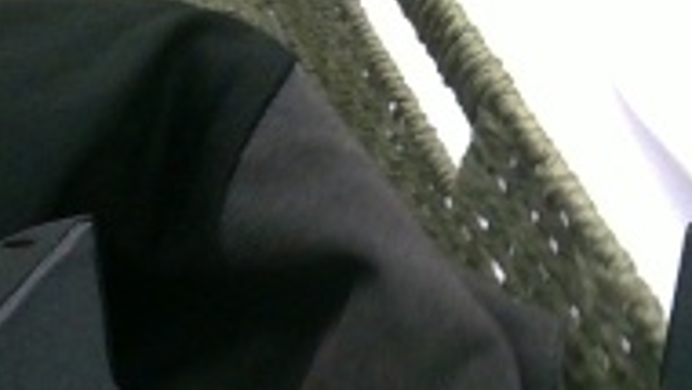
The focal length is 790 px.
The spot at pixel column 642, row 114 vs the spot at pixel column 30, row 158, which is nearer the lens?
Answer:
the spot at pixel column 30, row 158
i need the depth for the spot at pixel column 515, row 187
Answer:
approx. 17.6 centimetres
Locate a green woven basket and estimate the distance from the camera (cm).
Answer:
column 580, row 304, 16.3 centimetres
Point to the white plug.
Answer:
can't see any white plug
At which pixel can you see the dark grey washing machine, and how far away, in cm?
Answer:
dark grey washing machine not visible
